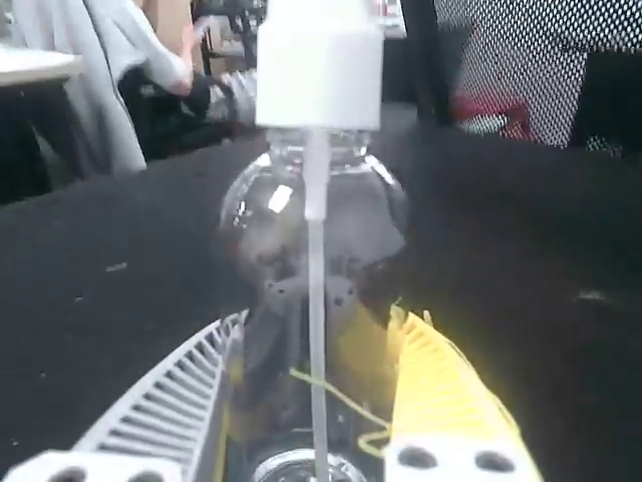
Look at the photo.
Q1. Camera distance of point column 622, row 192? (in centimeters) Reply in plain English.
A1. Measured from the camera, point column 622, row 192 is 31 centimeters away.

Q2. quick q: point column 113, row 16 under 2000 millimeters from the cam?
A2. Yep

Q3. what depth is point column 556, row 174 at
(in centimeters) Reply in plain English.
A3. From the lens, point column 556, row 174 is about 34 centimeters away.

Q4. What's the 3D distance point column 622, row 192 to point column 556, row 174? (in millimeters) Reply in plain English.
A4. Point column 556, row 174 lies at a distance from point column 622, row 192 of about 45 millimeters.

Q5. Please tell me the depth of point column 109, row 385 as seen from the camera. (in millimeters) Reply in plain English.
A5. Relative to the camera, point column 109, row 385 sits at a depth of 175 millimeters.

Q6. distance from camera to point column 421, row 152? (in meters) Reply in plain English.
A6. The distance between the lens and point column 421, row 152 is 0.39 meters.

